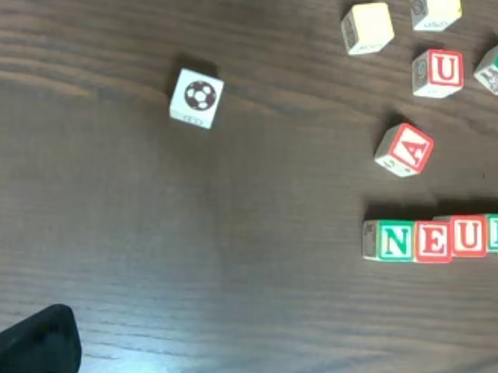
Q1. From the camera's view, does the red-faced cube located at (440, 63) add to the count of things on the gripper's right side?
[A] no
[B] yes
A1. B

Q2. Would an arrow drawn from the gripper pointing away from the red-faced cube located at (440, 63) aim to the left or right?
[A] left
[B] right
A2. A

